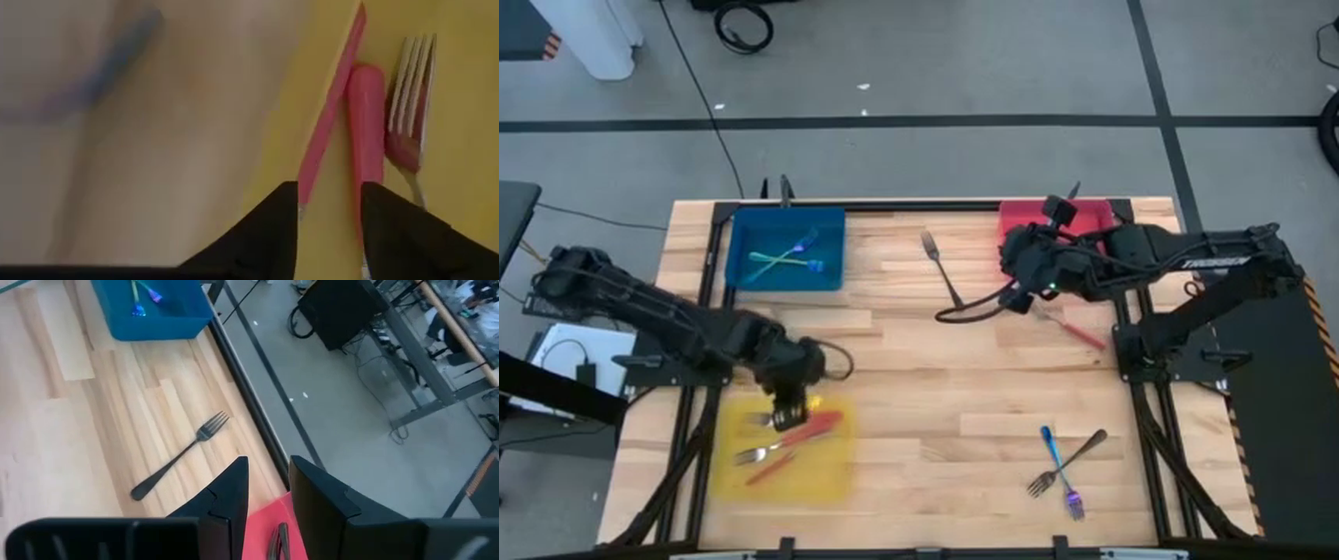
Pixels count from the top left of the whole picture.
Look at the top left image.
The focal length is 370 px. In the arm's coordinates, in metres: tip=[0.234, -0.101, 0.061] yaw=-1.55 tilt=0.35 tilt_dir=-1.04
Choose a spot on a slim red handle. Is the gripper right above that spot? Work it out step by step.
Slim red handle: pixel (330, 122)
Going straight down, the gripper lands at: (275, 150)
Error right in the image ≈ 0.028 m
Error up in the image ≈ 0.012 m
Image right, in the arm's axes = (cos(yaw), sin(yaw)) = (cos(-1.55), sin(-1.55)) = (0.021, -1.000)
Image up, in the arm's axes = (-sin(yaw), cos(yaw)) = (1.000, 0.021)
Move = error right × image right + error up × image up = 0.028 × (0.021, -1.000) + 0.012 × (1.000, 0.021) = (0.013, -0.028) m
Target = tip + move = (0.234, -0.101) + (0.013, -0.028) = (0.247, -0.129) m
Length of the move = √(0.013² + (-0.028)²) = 0.031 m
Lined up (within 0.02 m)? 0.031 ≥ 0.02, so no
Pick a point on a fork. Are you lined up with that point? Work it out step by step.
Fork: pixel (410, 88)
Going straight down, the gripper lands at: (275, 150)
Error right in the image ≈ 0.072 m
Error up in the image ≈ 0.029 m
Image right, in the arm's axes = (cos(yaw), sin(yaw)) = (cos(-1.55), sin(-1.55)) = (0.021, -1.000)
Image up, in the arm's axes = (-sin(yaw), cos(yaw)) = (1.000, 0.021)
Move = error right × image right + error up × image up = 0.072 × (0.021, -1.000) + 0.029 × (1.000, 0.021) = (0.031, -0.071) m
Target = tip + move = (0.234, -0.101) + (0.031, -0.071) = (0.265, -0.172) m
Length of the move = √(0.031² + (-0.071)²) = 0.077 m
Lined up (within 0.02 m)? 0.077 ≥ 0.02, so no
